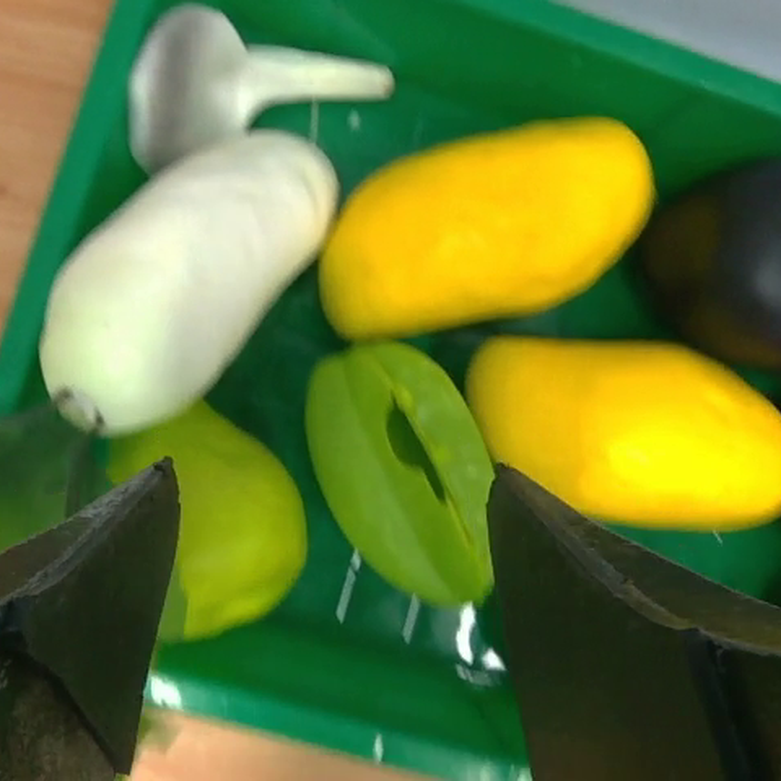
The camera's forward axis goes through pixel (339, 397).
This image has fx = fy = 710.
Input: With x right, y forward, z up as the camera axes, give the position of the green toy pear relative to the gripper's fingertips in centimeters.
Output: -2.8, 6.0, -2.0
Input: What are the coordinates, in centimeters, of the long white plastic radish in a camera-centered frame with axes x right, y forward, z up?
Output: -4.3, 19.4, 3.3
